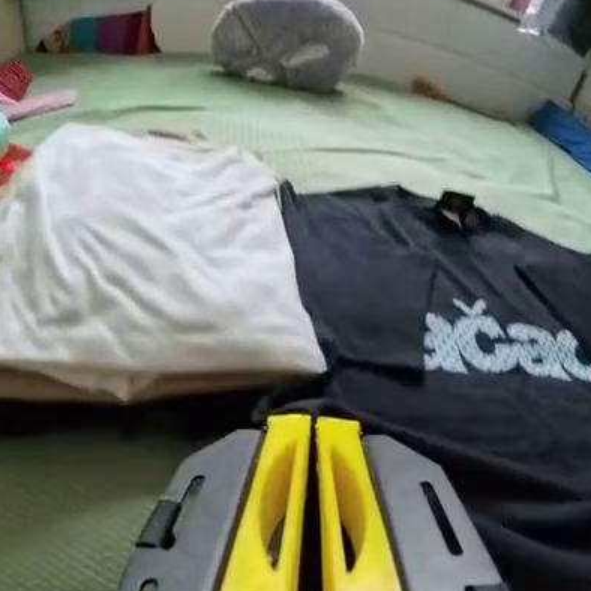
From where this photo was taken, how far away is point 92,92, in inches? 44.2 in, roughly.
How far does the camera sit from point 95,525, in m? It's 0.269 m away.
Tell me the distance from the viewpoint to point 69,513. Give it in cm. I'd estimate 27.1 cm.
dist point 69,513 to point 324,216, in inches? approx 19.5 in
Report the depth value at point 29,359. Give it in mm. That's 260 mm.
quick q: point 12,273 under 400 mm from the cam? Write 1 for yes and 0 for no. 1
